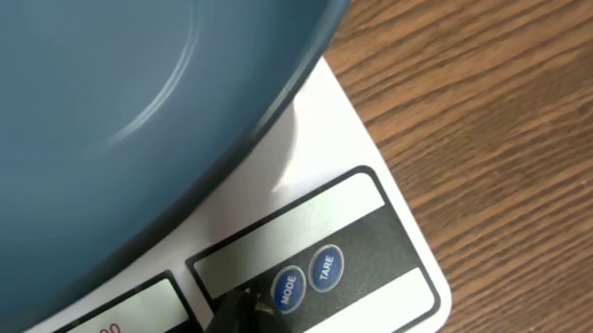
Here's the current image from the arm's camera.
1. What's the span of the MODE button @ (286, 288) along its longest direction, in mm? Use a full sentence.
The maximum extent of the MODE button @ (286, 288) is roughly 15 millimeters.
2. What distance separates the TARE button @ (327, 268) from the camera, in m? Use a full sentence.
Along the camera's viewing axis, the TARE button @ (327, 268) is 0.123 meters out.
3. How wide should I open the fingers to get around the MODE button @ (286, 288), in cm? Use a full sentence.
The physical width of the MODE button @ (286, 288) comes out to 1.1 centimeters.
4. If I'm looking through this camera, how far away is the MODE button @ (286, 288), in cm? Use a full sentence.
Looking through the camera, the MODE button @ (286, 288) is about 12.2 centimeters away.
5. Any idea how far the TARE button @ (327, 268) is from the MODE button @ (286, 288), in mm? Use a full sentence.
distance from the TARE button @ (327, 268) to the MODE button @ (286, 288) is roughly 15 millimeters
